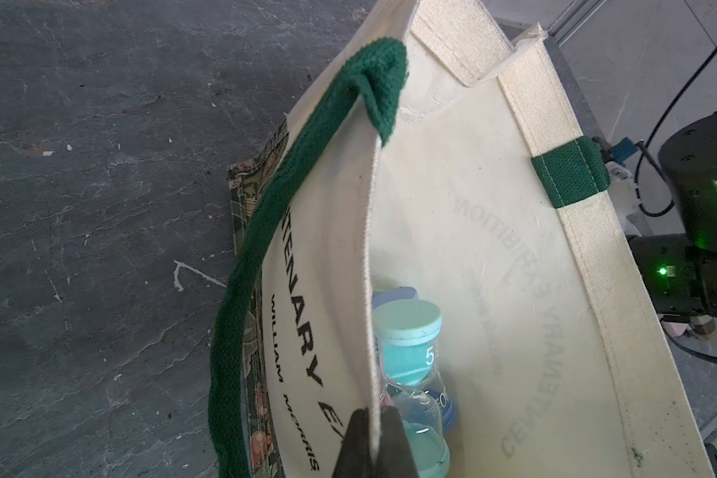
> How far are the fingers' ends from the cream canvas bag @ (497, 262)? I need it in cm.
18.7 cm.
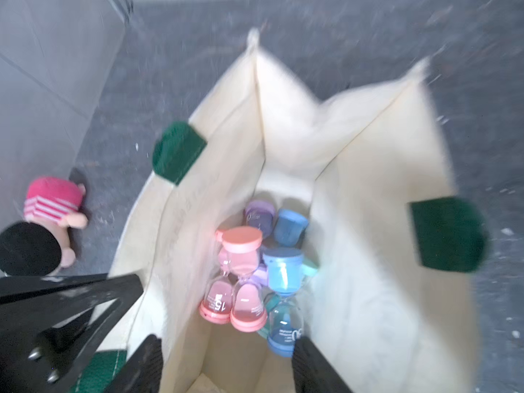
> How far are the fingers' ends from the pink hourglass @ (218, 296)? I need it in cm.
19.2 cm.
